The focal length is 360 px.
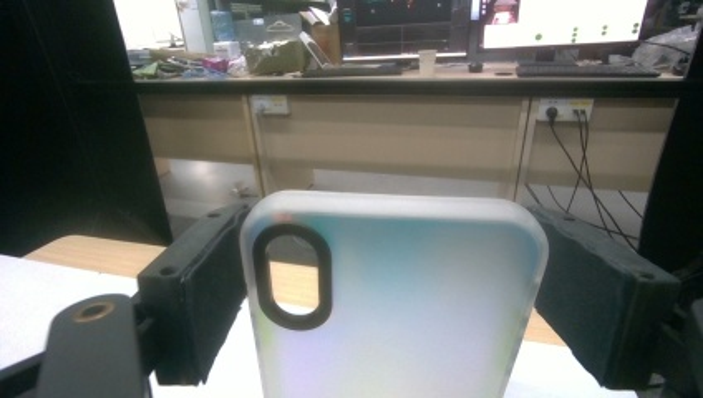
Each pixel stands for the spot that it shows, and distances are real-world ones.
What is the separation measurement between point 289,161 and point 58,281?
1.326 m

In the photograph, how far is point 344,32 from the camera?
1.722 metres

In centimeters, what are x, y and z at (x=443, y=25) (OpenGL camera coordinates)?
(41.6, 78.6, -162.3)

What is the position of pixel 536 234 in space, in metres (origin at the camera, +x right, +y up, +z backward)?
(0.039, -0.007, -0.076)

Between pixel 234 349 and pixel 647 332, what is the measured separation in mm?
352

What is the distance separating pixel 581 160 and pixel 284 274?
1.319 metres

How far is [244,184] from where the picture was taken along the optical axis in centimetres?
241.1

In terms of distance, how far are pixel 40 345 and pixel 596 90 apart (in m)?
1.186

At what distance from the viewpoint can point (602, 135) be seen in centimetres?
130.7

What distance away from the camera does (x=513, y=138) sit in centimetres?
143.0

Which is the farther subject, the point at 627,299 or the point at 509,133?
the point at 509,133

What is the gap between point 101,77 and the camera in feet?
4.028

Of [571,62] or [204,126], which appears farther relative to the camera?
[204,126]

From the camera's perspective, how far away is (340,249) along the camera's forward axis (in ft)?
0.257

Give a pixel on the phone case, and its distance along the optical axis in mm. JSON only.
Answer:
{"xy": [398, 291], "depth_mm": 81}

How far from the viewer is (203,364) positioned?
2.94 inches

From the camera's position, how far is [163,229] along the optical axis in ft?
4.778

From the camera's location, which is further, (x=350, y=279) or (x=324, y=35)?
(x=324, y=35)
